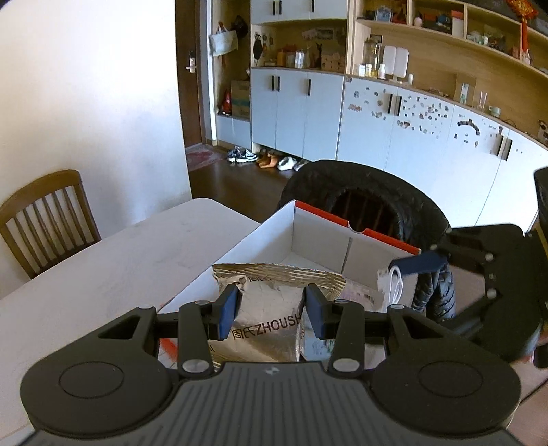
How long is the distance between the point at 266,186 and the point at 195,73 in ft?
5.183

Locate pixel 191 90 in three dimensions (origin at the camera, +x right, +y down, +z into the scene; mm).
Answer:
(-883, -1540, 2471)

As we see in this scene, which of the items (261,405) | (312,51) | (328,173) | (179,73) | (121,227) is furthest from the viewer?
(179,73)

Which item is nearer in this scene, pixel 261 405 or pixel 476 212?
pixel 261 405

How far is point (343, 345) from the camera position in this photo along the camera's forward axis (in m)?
0.068

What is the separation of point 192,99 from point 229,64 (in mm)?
575

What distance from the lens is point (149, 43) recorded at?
0.774 metres

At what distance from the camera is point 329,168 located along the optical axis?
0.719 meters

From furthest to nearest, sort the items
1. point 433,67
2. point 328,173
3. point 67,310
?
point 433,67
point 328,173
point 67,310

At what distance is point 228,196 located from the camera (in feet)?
6.829

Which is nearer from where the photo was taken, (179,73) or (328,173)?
(328,173)

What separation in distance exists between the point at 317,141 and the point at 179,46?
1770 mm

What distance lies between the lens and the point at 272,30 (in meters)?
1.963

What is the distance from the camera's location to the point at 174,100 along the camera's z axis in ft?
3.359

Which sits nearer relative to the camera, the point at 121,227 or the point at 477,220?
the point at 121,227

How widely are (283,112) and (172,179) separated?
1347 millimetres

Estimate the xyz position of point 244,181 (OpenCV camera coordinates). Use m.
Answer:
(-0.236, -0.420, 2.273)

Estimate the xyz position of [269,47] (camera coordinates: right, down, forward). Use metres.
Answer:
(-0.017, -1.767, 2.069)

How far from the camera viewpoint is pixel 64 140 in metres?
0.690

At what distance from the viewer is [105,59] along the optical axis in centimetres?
66.6

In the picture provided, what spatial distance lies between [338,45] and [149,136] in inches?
69.12

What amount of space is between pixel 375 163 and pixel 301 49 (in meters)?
1.235

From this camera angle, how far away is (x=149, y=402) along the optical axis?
44 mm
